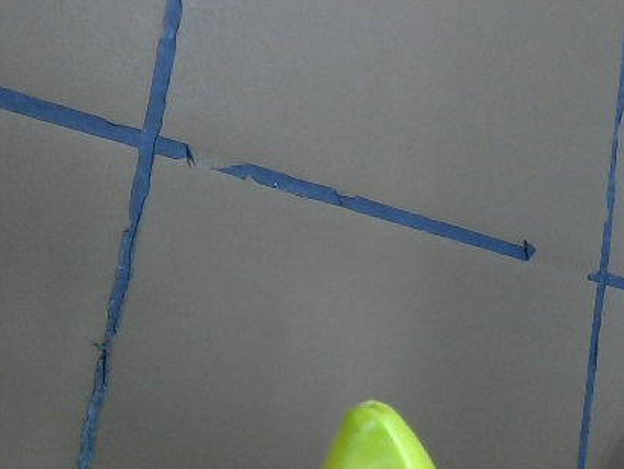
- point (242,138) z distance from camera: 15.9 inches.
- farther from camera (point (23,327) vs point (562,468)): Point (562,468).
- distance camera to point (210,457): 15.2 inches.
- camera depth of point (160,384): 14.6 inches.
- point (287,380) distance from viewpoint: 16.4 inches.
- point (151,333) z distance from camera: 14.5 inches.
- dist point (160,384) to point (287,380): 3.2 inches.
